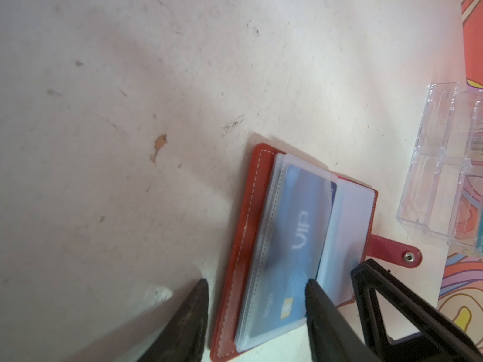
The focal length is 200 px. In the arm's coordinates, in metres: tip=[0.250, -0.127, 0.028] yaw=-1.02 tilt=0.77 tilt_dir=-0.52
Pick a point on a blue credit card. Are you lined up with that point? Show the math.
Blue credit card: pixel (307, 198)
Going straight down, the gripper lands at: (247, 285)
Offset right in the picture ≈ 0.039 m
Offset up in the picture ≈ 0.036 m
Picture right, in the arm's axes = (cos(yaw), sin(yaw)) = (cos(-1.02), sin(-1.02)) = (0.523, -0.852)
Picture up, in the arm's axes = (-sin(yaw), cos(yaw)) = (0.852, 0.523)
Move = offset right · picture right + offset up · picture up = 0.039 · (0.523, -0.852) + 0.036 · (0.852, 0.523) = (0.051, -0.014) m
Target = tip + move = (0.250, -0.127) + (0.051, -0.014) = (0.301, -0.141) m
Length of the move = √(0.051² + (-0.014)²) = 0.053 m
Lined up (within 0.02 m)? 0.053 ≥ 0.02, so no
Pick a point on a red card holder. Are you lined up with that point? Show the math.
Red card holder: pixel (383, 248)
Going straight down, the gripper lands at: (247, 285)
Offset right in the picture ≈ 0.154 m
Offset up in the picture ≈ -0.025 m (measured in the arm's xy plane; from this camera angle, the point appears above the landing spot)
Picture right, in the arm's axes = (cos(yaw), sin(yaw)) = (cos(-1.02), sin(-1.02)) = (0.523, -0.852)
Picture up, in the arm's axes = (-sin(yaw), cos(yaw)) = (0.852, 0.523)
Move = offset right · picture right + offset up · picture up = 0.154 · (0.523, -0.852) + (-0.025) · (0.852, 0.523) = (0.059, -0.144) m
Target = tip + move = (0.250, -0.127) + (0.059, -0.144) = (0.309, -0.271) m
Length of the move = √(0.059² + (-0.144)²) = 0.156 m
Lined up (within 0.02 m)? 0.156 ≥ 0.02, so no
